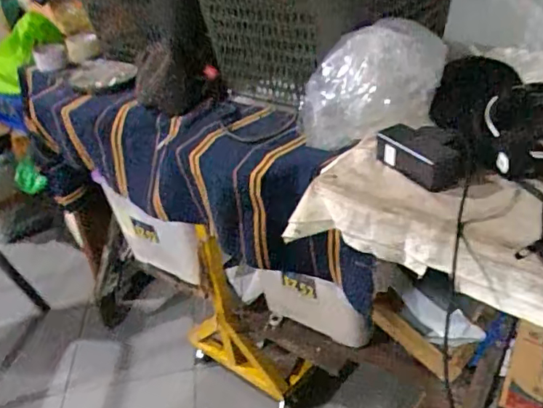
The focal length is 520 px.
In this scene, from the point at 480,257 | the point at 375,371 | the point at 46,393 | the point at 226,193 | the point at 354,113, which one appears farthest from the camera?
the point at 46,393

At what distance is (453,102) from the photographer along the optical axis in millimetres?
796

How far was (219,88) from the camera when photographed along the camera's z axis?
1180 millimetres

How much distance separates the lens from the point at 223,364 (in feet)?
5.344

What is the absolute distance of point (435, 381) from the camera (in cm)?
119.0

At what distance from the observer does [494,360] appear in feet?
3.577

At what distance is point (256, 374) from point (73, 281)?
2.728ft

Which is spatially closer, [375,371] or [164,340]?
[375,371]

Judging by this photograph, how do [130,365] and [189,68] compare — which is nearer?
[189,68]

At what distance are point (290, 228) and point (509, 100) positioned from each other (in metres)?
0.400

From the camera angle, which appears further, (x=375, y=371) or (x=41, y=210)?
(x=41, y=210)

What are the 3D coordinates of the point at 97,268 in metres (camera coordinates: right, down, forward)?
(-0.606, 0.227, 1.865)

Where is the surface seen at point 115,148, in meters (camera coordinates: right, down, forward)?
(-0.352, -0.125, 1.206)

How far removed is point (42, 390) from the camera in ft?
5.649

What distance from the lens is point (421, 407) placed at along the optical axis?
120.3cm

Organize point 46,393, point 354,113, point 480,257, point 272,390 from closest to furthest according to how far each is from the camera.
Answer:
point 480,257 < point 354,113 < point 272,390 < point 46,393

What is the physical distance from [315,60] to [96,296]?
4.283ft

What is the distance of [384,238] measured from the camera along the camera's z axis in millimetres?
740

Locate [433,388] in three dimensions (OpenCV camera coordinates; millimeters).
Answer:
(377, 428, 1193)

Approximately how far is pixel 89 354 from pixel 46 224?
63.4 cm

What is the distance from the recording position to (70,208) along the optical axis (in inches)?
72.01

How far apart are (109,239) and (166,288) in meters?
0.251

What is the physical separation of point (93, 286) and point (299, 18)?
1346 millimetres
